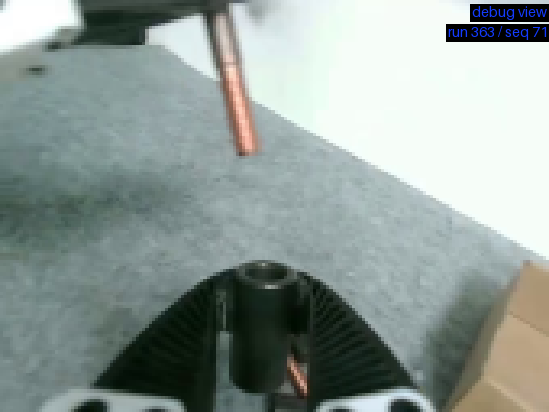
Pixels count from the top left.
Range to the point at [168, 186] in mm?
359 millimeters
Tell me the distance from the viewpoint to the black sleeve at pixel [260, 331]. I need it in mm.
110 millimeters
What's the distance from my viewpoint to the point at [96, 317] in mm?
233 millimeters
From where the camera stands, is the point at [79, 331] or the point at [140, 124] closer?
The point at [79, 331]
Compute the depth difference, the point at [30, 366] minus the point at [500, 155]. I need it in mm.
-213 millimeters
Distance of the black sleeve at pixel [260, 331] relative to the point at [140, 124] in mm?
390 millimeters
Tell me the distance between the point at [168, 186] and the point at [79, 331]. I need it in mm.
163 millimeters
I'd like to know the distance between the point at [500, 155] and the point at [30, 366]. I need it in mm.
442 millimeters
